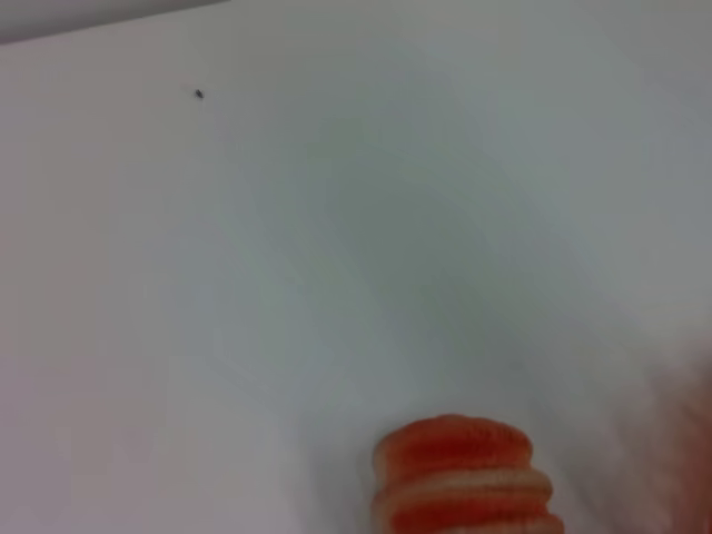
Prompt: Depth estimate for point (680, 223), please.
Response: It's about 331 millimeters away.

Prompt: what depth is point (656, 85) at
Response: About 382 millimeters.

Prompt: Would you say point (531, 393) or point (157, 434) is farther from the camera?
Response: It would be point (531, 393).

